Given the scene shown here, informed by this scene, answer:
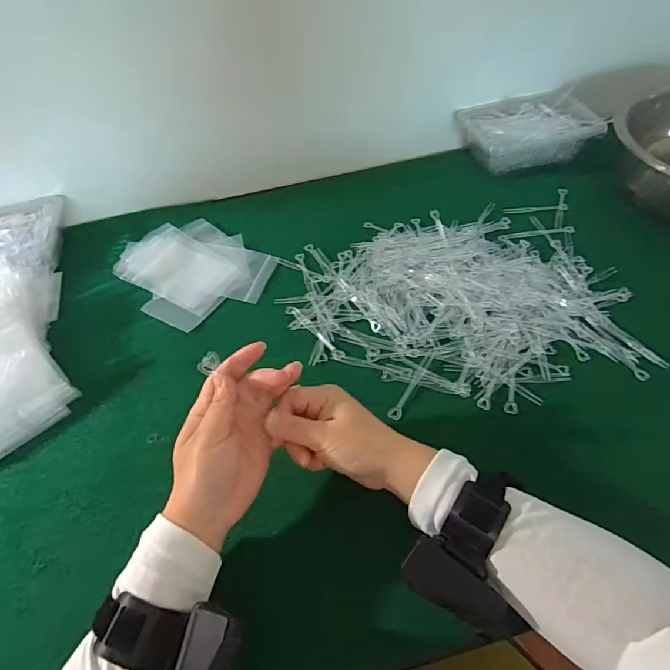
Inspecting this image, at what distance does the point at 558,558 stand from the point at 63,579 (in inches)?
14.95

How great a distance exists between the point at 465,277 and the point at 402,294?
0.241ft

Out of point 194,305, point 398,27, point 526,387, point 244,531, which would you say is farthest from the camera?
point 398,27

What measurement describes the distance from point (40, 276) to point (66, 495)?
0.969 ft

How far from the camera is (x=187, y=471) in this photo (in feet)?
1.06

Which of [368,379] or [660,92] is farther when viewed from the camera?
[660,92]

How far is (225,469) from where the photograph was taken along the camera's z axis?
0.33 metres

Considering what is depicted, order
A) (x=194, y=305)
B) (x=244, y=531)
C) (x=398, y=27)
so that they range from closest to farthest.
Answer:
1. (x=244, y=531)
2. (x=194, y=305)
3. (x=398, y=27)

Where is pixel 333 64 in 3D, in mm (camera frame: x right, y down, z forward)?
(-3, -510, 857)

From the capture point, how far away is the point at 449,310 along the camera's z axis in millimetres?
500

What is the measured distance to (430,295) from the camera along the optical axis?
51.6cm

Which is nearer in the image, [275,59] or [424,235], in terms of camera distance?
[424,235]

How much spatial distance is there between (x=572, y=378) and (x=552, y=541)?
197 millimetres

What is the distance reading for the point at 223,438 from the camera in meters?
0.33

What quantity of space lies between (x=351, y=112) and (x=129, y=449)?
2.430 ft

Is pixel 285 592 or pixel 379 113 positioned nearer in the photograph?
pixel 285 592

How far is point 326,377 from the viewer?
46.9 cm

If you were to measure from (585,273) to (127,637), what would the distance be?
541 mm

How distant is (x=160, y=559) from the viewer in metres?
0.30

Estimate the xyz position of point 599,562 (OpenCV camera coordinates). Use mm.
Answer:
(170, 146, 291)

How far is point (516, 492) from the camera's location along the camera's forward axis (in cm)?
33.7

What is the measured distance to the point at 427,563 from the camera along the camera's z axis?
0.32m

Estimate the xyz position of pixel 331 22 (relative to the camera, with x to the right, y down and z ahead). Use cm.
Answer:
(-0.7, -56.5, 82.0)
